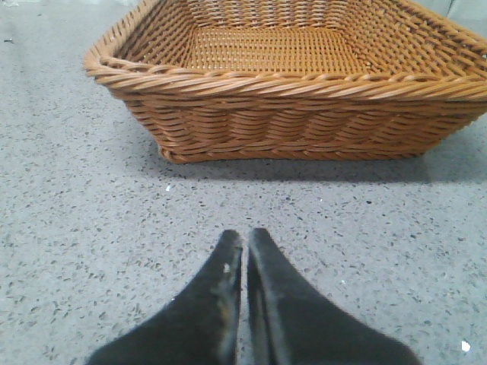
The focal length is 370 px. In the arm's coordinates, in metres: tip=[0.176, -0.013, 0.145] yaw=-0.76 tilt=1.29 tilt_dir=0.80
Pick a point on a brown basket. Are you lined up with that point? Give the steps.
Brown basket: at (289, 114)
Where the gripper would land if lowered vertically: (235, 344)
Offset right in the picture ≈ 0.024 m
Offset up in the picture ≈ 0.099 m
Picture right, in the arm's axes = (cos(yaw), sin(yaw)) = (cos(-0.76), sin(-0.76)) = (0.725, -0.689)
Picture up, in the arm's axes = (-sin(yaw), cos(yaw)) = (0.689, 0.725)
Move = offset right * picture right + offset up * picture up = 0.024 * (0.725, -0.689) + 0.099 * (0.689, 0.725) = (0.086, 0.055) m
New position = tip + move = (0.176, -0.013) + (0.086, 0.055) = (0.262, 0.042) m
Length of the move = sqrt(0.086^2 + 0.055^2) = 0.102 m
Lined up (within 0.02 m)? 0.102 >= 0.02, so no
